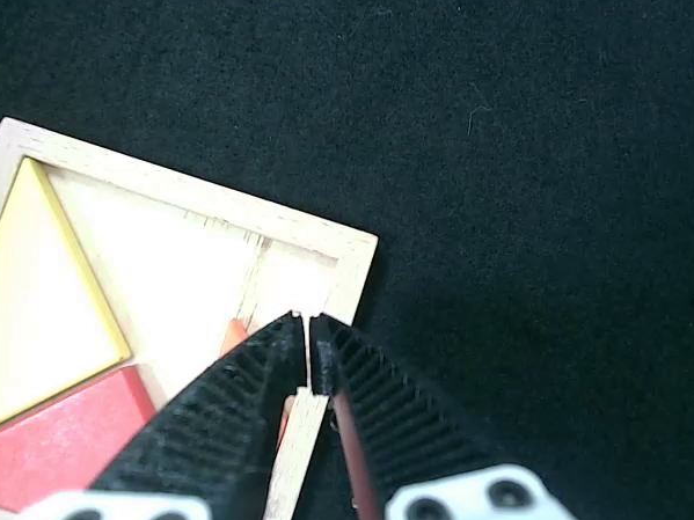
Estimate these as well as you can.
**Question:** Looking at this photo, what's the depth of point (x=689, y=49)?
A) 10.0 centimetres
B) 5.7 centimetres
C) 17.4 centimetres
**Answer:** C

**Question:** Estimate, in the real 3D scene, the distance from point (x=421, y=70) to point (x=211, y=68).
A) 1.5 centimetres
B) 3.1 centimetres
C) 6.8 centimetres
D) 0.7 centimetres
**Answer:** C

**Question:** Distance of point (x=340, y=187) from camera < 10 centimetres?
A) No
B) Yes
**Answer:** A

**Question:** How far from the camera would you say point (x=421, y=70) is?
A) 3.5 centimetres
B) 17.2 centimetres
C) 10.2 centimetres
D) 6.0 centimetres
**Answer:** B

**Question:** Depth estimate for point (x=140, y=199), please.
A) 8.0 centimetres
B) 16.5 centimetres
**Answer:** B

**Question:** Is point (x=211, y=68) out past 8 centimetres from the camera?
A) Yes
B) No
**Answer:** A

